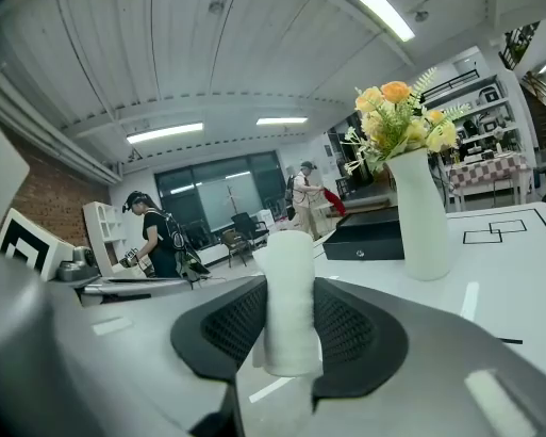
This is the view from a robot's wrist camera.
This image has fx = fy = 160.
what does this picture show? a gripper holds a white cylinder-like object over a table, with a vase of flowers and two people in the room behind it.
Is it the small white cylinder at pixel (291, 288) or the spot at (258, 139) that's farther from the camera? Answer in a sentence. The spot at (258, 139) lies farther out.
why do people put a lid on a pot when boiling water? the lid keeps heat in, so the water boils faster.
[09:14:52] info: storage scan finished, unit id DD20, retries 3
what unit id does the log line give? DD20
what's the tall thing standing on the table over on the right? it's a white vase with yellow and orange flowers in it.
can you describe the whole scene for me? it's a wide-angle view of a workshop-like room with a white ceiling, strip lights and a brick wall on the left. in front, a gripper with dark fingers has a white object between them, near a flower vase and a dark box. two people wearing caps are standing further back, and there are shelves and chairs around the room.
